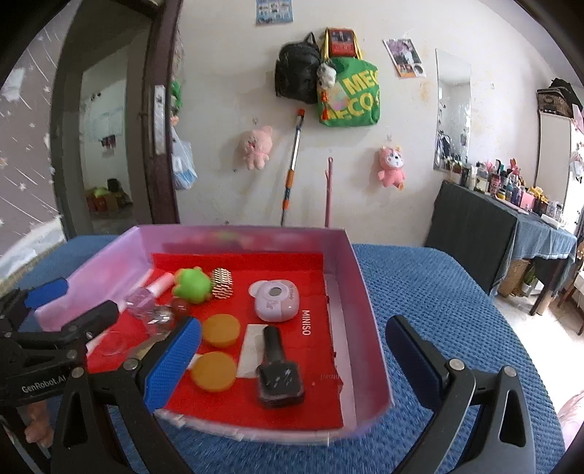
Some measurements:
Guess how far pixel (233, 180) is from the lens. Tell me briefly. 48.9 in or so.
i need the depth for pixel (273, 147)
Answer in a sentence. The camera is 44.9 in from pixel (273, 147).
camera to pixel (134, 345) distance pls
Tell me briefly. About 7.1 in.
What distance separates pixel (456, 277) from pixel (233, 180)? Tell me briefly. Close to 48.2 in.
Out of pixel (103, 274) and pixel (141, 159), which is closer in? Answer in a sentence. Pixel (103, 274) is the nearer one.
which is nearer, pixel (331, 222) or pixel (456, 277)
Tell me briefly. Going with pixel (456, 277).
